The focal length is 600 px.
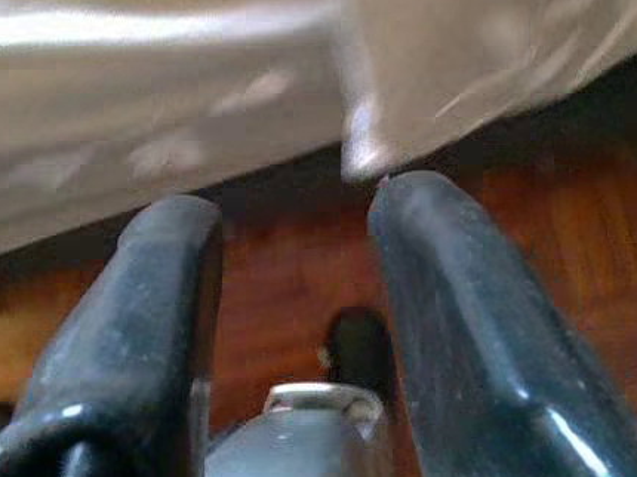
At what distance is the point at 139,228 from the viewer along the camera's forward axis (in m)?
0.076

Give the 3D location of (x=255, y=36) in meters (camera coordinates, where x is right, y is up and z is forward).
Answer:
(-0.026, 0.084, 0.248)

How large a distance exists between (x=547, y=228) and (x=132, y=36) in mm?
562

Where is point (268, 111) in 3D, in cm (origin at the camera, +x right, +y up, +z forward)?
(-2.5, 6.3, 29.9)

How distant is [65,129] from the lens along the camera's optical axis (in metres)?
0.283

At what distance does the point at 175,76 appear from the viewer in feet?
0.848

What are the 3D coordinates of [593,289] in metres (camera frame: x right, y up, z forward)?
(0.310, -0.059, 0.683)

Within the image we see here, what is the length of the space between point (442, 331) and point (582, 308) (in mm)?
686

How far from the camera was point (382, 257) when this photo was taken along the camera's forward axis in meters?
0.094

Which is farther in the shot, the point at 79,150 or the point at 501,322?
the point at 79,150

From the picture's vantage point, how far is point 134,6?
0.765 feet

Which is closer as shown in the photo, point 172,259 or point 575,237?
point 172,259

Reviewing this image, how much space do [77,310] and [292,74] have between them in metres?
0.224

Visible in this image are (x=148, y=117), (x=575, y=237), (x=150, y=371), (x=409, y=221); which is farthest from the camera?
(x=575, y=237)

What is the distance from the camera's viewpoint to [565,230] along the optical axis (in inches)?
26.93

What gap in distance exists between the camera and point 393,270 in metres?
0.086

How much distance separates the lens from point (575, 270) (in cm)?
68.5

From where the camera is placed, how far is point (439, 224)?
0.246 ft

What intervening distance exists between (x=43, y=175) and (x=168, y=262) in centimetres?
28.5

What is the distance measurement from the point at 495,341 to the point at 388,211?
0.114 feet

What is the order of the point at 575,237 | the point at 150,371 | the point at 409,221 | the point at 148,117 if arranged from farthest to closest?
the point at 575,237 → the point at 148,117 → the point at 409,221 → the point at 150,371

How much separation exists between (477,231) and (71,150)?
276mm

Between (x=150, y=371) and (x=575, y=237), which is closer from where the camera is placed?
(x=150, y=371)
